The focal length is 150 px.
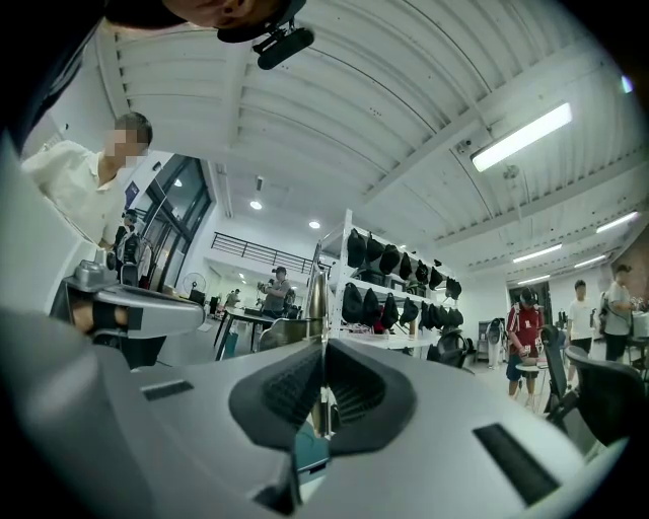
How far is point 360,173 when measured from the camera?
189.5 cm

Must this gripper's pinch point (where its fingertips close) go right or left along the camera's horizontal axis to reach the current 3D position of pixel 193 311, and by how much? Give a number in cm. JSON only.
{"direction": "left", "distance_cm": 12.1}

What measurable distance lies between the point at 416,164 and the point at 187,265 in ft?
23.60

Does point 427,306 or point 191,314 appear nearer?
point 191,314

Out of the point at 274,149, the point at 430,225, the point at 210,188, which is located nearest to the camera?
the point at 274,149

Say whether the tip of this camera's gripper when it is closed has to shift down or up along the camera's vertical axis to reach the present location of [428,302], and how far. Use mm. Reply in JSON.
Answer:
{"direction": "down", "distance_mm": 382}

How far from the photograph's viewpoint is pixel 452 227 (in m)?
2.47

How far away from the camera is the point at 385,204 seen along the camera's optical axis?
233.6 centimetres

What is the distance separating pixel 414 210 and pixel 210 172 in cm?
632.1

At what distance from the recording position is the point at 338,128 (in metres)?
1.35

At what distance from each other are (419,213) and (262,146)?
264.1 centimetres

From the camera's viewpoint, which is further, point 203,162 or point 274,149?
point 203,162

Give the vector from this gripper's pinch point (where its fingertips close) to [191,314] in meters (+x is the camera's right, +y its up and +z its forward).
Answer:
(-0.121, 0.003, 0.005)

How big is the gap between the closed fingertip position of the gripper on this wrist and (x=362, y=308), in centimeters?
88.7

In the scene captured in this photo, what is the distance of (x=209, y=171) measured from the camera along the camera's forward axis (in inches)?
165.94

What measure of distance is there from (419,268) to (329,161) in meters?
1.69

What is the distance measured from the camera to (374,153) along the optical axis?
1572 millimetres

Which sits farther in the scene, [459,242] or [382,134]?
[459,242]

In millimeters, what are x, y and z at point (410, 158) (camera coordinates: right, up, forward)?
(968, 1201, 1453)

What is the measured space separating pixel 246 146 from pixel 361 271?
6.752ft

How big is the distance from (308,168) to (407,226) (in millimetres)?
2096

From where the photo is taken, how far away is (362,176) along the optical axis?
192.9 centimetres

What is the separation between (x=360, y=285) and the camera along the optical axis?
1057 mm

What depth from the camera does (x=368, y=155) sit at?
1.61 metres

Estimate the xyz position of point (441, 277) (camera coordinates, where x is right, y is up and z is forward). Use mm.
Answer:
(1349, -182, 1551)

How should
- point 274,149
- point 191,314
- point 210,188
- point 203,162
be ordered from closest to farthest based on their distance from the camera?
point 191,314, point 274,149, point 203,162, point 210,188

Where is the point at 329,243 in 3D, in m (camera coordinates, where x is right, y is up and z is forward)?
(0.023, 0.183, 1.547)
